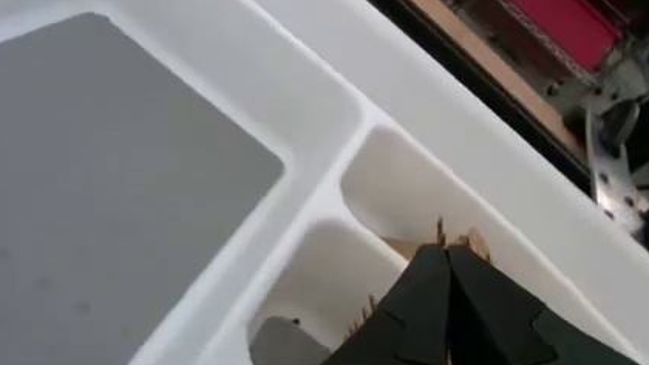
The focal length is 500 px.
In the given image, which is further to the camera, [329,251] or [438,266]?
[329,251]

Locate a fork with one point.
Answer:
[478,242]

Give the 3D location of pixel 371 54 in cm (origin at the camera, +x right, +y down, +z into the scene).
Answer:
(2.3, -6.0, 23.4)

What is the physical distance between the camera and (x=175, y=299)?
5.46 inches

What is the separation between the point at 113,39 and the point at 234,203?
68 mm

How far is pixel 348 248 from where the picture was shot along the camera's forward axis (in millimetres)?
154

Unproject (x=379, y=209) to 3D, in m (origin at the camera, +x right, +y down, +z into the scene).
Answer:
(0.023, 0.011, 0.204)

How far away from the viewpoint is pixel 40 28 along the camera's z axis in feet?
0.535

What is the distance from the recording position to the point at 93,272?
132 mm

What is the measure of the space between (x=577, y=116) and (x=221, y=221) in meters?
0.344

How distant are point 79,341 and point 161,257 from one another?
1.15 inches

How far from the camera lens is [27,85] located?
150mm

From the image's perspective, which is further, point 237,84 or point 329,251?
point 237,84

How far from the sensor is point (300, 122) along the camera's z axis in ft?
0.639

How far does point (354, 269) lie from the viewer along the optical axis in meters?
0.157

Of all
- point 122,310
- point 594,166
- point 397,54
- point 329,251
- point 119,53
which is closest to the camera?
point 122,310

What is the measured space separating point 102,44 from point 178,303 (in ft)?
0.297

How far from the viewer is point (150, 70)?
0.585 ft
